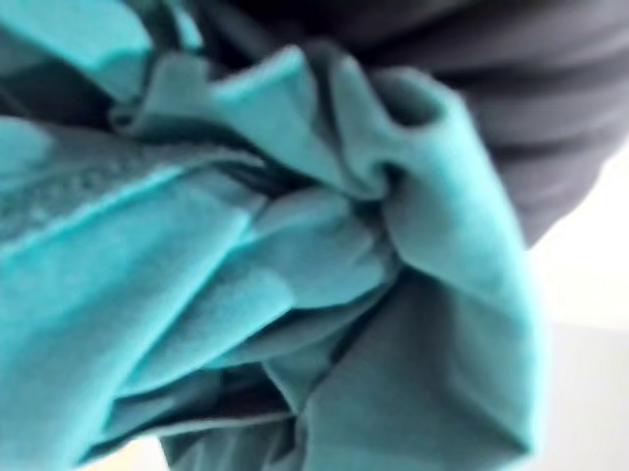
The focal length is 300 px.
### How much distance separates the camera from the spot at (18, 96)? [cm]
Around 5.5 cm.

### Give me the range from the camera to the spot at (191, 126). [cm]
Around 5.4 cm.

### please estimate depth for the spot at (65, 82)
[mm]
Around 55 mm.

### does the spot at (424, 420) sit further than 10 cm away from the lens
No.

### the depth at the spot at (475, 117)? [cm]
Around 6.2 cm.

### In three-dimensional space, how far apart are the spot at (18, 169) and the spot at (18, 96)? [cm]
Around 2.0 cm.

